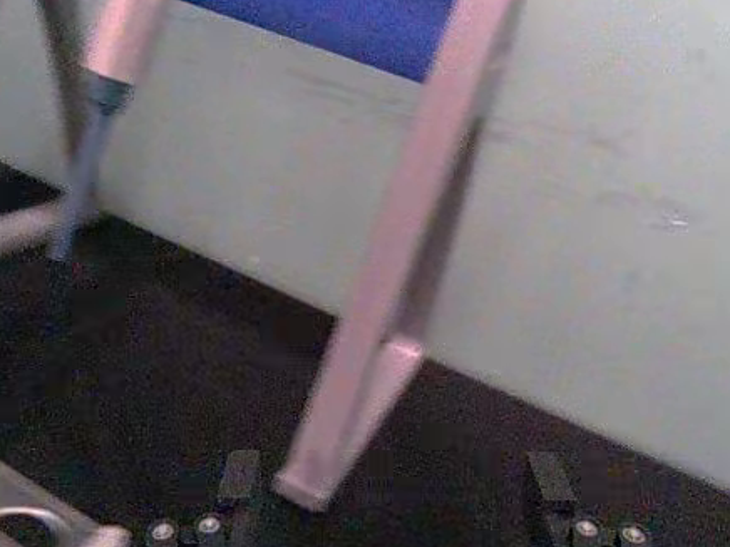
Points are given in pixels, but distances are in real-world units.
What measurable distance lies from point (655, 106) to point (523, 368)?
0.19 meters

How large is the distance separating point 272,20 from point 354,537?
247mm

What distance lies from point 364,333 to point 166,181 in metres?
0.28

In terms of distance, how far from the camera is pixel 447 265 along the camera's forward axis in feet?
1.32

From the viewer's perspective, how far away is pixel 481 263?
1.427 feet

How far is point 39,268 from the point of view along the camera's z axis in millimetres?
443

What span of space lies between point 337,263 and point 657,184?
219mm

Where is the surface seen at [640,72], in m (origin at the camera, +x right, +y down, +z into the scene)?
(0.154, -0.113, 0.366)

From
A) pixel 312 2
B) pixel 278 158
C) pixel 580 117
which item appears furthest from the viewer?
pixel 278 158

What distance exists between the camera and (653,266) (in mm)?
397

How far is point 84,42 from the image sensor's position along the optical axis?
1.422 feet

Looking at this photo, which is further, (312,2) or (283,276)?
(283,276)

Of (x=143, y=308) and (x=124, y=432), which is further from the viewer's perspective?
(x=143, y=308)

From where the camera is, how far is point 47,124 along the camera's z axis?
54.0 centimetres

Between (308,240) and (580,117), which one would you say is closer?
(580,117)

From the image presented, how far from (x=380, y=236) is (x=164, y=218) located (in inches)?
11.31

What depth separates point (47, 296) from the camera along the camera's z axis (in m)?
0.42

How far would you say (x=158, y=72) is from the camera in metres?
0.48

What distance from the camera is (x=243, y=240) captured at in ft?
1.66

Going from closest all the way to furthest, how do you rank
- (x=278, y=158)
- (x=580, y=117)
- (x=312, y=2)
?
1. (x=312, y=2)
2. (x=580, y=117)
3. (x=278, y=158)

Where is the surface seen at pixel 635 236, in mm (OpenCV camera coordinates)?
(162, -22, 395)

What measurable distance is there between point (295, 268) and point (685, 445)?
11.50 inches

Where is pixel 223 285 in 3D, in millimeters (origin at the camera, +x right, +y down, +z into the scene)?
(-104, 8, 484)
